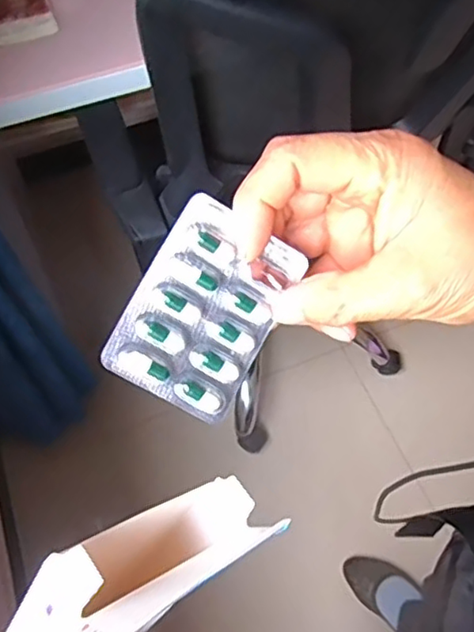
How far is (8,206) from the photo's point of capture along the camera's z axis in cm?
122.6

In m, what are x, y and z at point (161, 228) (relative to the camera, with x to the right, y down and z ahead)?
(-0.093, -0.106, 0.744)

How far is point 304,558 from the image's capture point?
3.984 feet

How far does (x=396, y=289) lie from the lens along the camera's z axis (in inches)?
9.06

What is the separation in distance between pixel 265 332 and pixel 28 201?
4.630ft

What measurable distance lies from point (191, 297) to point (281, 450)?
1.109 metres

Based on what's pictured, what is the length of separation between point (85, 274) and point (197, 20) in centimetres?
105.6

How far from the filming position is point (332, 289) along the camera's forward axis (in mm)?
239

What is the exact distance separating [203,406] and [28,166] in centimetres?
144.7

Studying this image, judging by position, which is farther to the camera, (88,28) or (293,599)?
(293,599)

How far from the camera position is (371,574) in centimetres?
120.7

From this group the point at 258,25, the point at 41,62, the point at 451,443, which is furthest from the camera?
the point at 451,443

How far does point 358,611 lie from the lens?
1183mm

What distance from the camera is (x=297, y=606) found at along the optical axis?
3.881 feet

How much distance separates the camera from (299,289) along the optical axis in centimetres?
24.9

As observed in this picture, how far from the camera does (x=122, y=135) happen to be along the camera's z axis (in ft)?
2.653

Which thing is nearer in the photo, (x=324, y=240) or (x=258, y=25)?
(x=324, y=240)

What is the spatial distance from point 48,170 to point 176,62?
1.164 m

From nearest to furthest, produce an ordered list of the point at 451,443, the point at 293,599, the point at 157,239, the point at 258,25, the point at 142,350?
the point at 142,350 < the point at 258,25 < the point at 157,239 < the point at 293,599 < the point at 451,443

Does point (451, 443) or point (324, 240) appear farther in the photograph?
point (451, 443)

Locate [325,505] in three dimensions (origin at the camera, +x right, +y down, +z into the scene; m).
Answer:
(0.176, 0.376, 1.270)

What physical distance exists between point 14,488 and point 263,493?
1.625ft

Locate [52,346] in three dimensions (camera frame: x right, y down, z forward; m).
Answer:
(-0.325, 0.052, 1.075)
